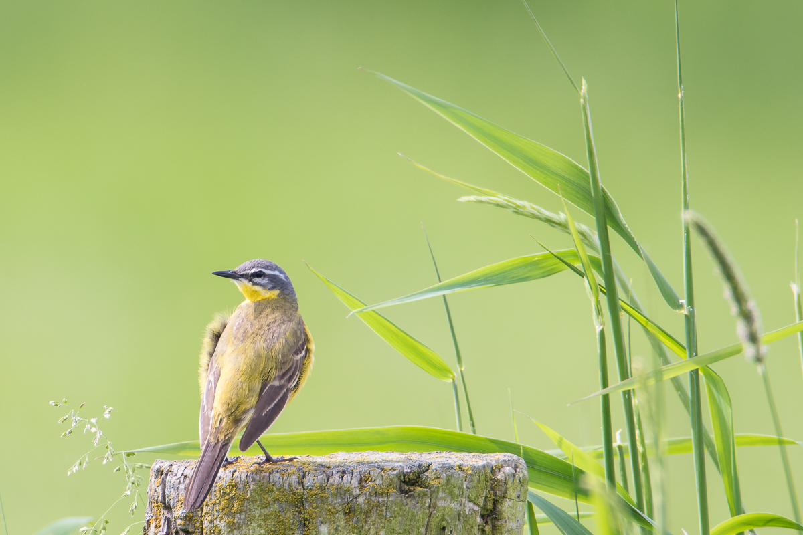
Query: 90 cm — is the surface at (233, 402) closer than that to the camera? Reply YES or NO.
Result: YES
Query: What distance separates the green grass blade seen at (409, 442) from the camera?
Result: The green grass blade seen at (409, 442) sits about 40.8 cm away.
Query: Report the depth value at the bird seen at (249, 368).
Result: About 45.8 cm from the camera.
